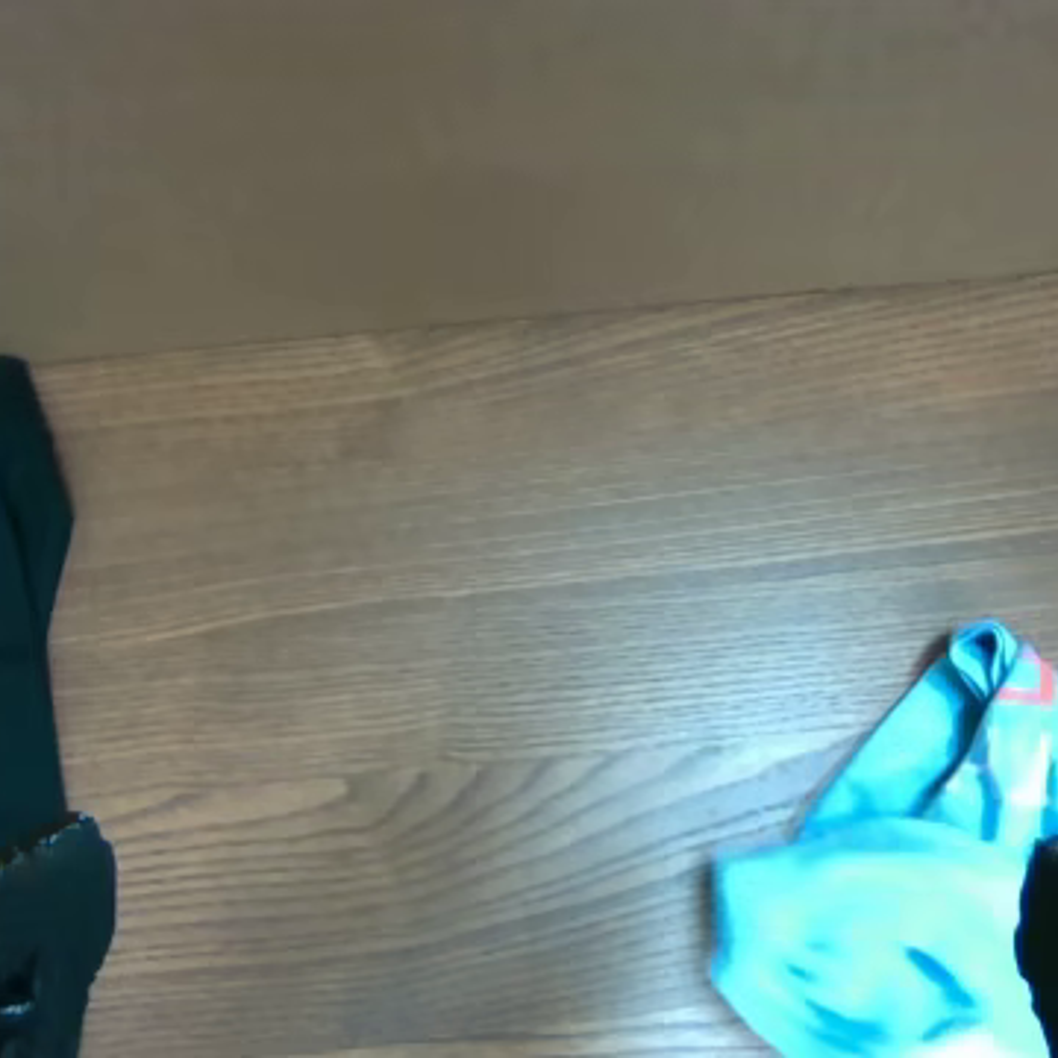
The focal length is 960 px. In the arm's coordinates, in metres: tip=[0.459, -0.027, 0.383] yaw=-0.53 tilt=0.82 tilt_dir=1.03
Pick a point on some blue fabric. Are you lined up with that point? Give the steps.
Blue fabric: pixel (868, 912)
Spot straight below the gripper: (564, 888)
Gap right in the image: about 0.133 m
Gap up in the image: about -0.010 m
Image right, in the arm's axes = (cos(yaw), sin(yaw)) = (cos(-0.53), sin(-0.53)) = (0.863, -0.506)
Image up, in the arm's axes = (-sin(yaw), cos(yaw)) = (0.506, 0.863)
Move = gap right * image right + gap up * image up = 0.133 * (0.863, -0.506) + (-0.010) * (0.506, 0.863) = (0.110, -0.076) m
Goal = tip + move = (0.459, -0.027) + (0.110, -0.076) = (0.569, -0.103) m
Distance to move = sqrt(0.110^2 + (-0.076)^2) = 0.134 m
Lined up (within 0.02 m)? 0.134 >= 0.02, so no
